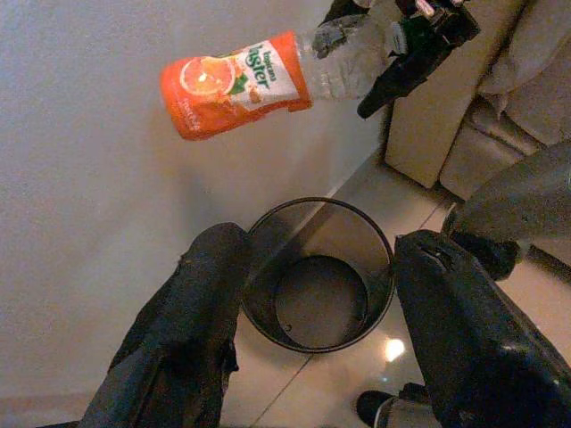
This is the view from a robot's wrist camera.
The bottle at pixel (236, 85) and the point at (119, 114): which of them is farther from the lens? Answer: I'd go with the point at (119, 114).
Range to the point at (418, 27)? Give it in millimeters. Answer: About 225 mm.
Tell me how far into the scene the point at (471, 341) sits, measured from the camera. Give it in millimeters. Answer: Roughly 62 mm.
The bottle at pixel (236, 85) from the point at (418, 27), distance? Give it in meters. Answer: Around 0.126 m, point to point.
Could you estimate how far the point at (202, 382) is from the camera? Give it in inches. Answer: 2.6 in or so.
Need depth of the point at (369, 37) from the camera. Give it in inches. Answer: The depth is 9.7 in.
